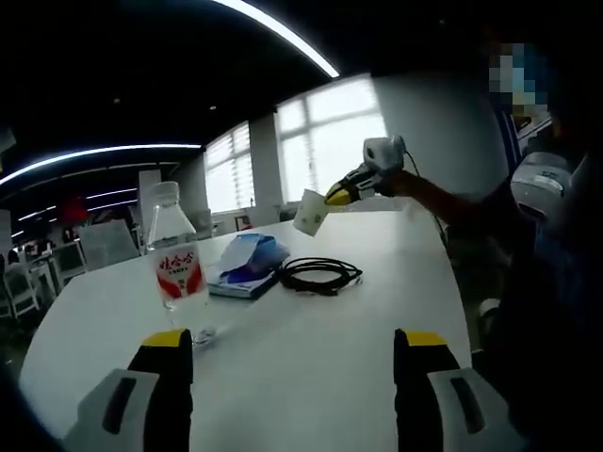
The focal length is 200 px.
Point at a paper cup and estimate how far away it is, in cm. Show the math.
Pixel: (313, 211)
Edges: (304, 232), (318, 194)
Size in the image = sqrt((318 - 304)**2 + (232 - 194)**2) = 40 px
Actual size ~ 8.2 cm
Distance = focal length * actual size / size in the image = 200 * 8.2 / 40 = 41.0 cm
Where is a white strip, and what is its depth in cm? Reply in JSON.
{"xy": [145, 146], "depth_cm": 286.0}
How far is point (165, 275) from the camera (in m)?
0.152
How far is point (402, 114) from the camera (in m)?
1.897
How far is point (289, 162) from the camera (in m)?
3.103
